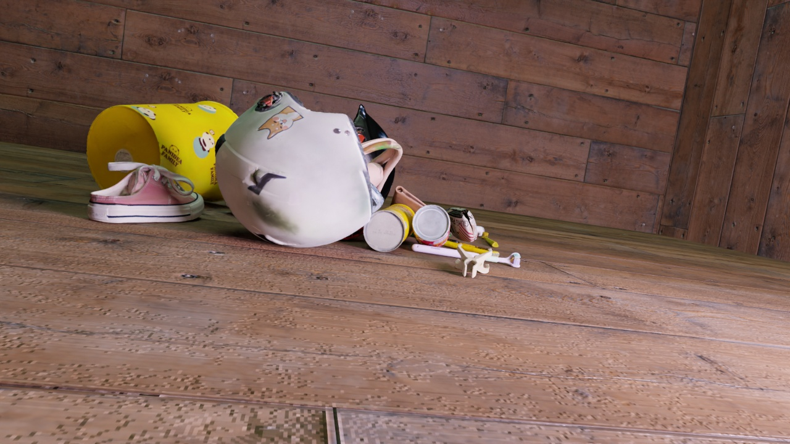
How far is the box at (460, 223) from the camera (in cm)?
115.5
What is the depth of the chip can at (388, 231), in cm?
102.0
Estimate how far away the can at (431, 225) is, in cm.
101.7
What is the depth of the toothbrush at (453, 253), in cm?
98.5
